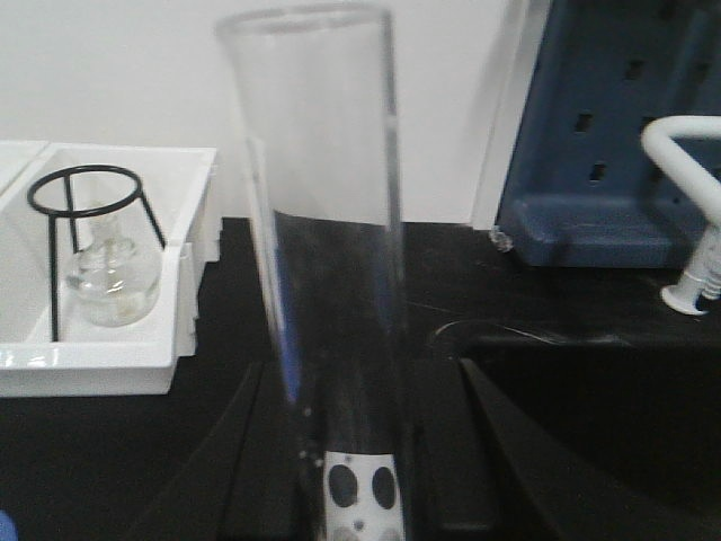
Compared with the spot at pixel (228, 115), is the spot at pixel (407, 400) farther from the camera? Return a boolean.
False
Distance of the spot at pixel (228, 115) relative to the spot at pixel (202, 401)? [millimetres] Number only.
305
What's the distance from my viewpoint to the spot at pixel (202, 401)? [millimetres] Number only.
431
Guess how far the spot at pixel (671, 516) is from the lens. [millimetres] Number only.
65
